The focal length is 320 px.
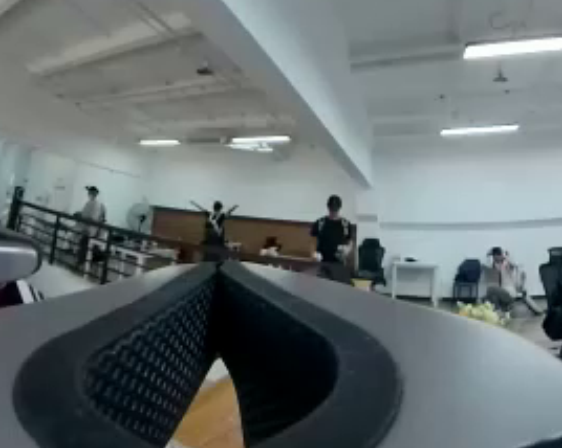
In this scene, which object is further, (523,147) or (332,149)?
(523,147)

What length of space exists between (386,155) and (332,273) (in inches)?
176.67

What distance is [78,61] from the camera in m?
4.00

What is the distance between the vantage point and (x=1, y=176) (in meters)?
5.36

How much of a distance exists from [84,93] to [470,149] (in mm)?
8157

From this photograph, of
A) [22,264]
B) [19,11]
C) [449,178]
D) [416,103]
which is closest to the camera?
[22,264]

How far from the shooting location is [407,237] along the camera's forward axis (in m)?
6.55

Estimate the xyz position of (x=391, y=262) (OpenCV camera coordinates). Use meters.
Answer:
(2.160, 0.823, 6.551)

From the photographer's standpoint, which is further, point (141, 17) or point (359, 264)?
point (359, 264)

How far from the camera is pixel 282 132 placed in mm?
6353

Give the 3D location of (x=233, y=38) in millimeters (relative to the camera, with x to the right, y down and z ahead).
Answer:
(-207, -846, 1281)

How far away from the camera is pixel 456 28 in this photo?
3269 mm

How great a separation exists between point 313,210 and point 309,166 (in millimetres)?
936

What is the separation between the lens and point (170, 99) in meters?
5.41

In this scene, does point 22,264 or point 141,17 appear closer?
point 22,264

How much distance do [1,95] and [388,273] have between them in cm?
863.4

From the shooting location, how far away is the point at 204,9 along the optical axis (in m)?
1.05

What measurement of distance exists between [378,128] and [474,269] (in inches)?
129.99

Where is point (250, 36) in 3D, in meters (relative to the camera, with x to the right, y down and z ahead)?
(-0.123, -0.837, 1.259)

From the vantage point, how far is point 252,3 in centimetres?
122.7

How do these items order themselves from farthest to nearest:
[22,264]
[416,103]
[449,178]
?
[449,178]
[416,103]
[22,264]

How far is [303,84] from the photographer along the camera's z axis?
1.99 m

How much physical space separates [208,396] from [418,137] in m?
6.54
